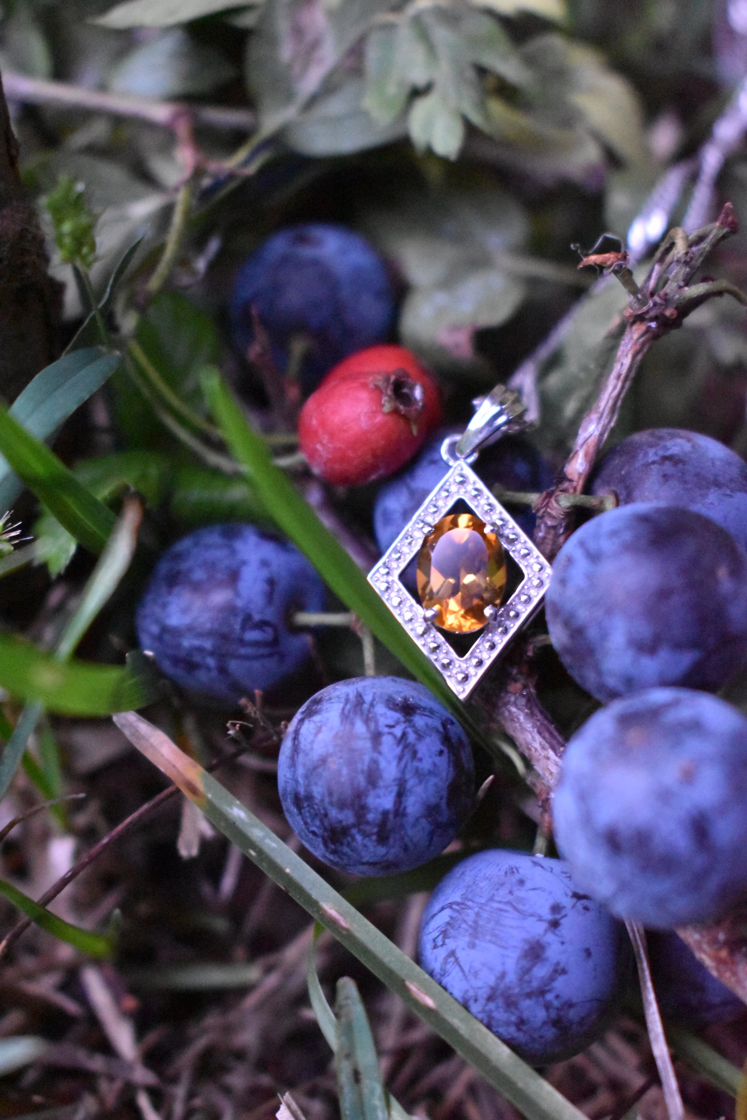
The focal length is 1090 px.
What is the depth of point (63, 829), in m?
0.101
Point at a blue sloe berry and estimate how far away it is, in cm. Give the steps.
Location: (526, 952)
Opposite edges: (449, 871), (599, 1030)
Apparent size = √((599 - 449)² + (1030 - 871)²) = 219 px
Actual size ≈ 1.5 cm
Distance from the camera = focal length · actual size / apparent size = 1090 · 1.5 / 219 = 7.5 cm
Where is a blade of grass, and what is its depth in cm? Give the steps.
Location: (324, 547)
Opposite edges: (203, 378), (492, 751)
Apparent size = √((492 - 203)² + (751 - 378)²) = 472 px
Actual size ≈ 3.2 cm
Distance from the camera = focal length · actual size / apparent size = 1090 · 3.2 / 472 = 7.4 cm
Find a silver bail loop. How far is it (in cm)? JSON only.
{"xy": [493, 420], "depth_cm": 8.7}
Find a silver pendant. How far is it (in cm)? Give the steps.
Location: (496, 523)
Opposite edges: (454, 691), (499, 387)
Apparent size = √((499 - 454)² + (691 - 387)²) = 307 px
Actual size ≈ 2.3 cm
Distance from the camera = focal length · actual size / apparent size = 1090 · 2.3 / 307 = 8.2 cm
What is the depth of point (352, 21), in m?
0.114
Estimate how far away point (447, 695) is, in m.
0.080
